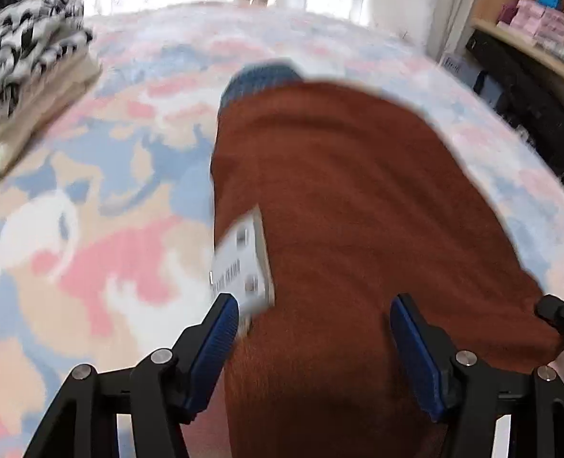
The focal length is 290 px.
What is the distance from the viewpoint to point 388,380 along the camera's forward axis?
10.0 cm

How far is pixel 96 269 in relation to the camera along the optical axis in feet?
0.594

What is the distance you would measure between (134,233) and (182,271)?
5.3cm

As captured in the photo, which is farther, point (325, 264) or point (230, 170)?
point (230, 170)

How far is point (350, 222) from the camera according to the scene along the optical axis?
140 mm

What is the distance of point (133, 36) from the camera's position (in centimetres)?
49.9

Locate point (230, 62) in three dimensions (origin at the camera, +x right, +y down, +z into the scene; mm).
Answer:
(-94, -282, 442)

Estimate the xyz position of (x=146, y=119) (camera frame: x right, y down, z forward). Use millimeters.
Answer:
(-162, -127, 305)

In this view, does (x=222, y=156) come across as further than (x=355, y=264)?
Yes

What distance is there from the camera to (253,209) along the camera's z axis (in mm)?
145

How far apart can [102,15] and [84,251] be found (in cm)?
112.5

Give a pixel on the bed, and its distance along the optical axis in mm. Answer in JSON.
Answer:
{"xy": [75, 245], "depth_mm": 189}

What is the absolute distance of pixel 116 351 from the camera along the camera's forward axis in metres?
0.147

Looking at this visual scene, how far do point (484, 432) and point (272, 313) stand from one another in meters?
0.086

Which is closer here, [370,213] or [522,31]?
[370,213]

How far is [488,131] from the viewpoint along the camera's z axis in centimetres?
45.5

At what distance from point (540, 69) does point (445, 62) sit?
49.1 cm

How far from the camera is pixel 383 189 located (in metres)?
0.157

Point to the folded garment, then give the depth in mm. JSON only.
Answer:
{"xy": [352, 245], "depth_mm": 132}
